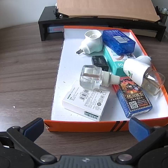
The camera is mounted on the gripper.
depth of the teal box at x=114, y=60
about 31.4 centimeters
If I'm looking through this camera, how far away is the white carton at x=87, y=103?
about 23.5 centimeters
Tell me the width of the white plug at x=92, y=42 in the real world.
about 5.9 centimeters
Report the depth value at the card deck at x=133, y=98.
about 25.6 centimeters
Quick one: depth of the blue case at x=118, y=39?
about 31.9 centimeters
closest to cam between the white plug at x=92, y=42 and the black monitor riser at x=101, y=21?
the white plug
